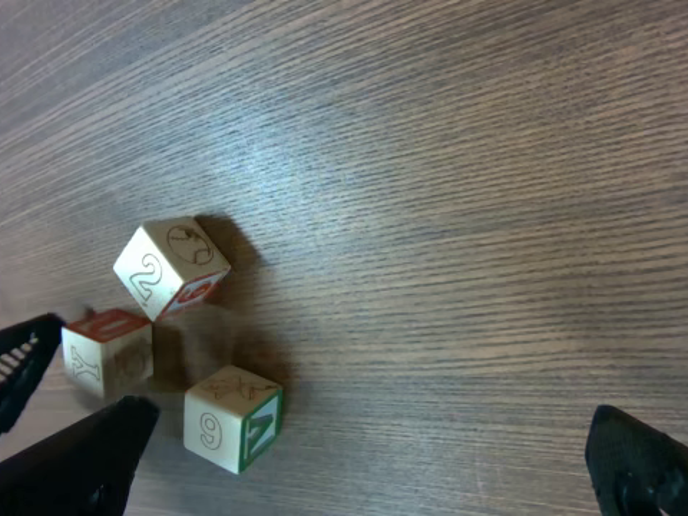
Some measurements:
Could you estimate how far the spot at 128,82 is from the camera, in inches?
The camera is 8.4 in from the spot at 128,82.
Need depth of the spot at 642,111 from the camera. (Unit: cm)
That's 12.7 cm.
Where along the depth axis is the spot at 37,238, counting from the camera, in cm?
It's 27.2 cm away.
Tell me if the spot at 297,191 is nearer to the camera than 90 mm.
nope
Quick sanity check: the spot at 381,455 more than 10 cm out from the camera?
yep
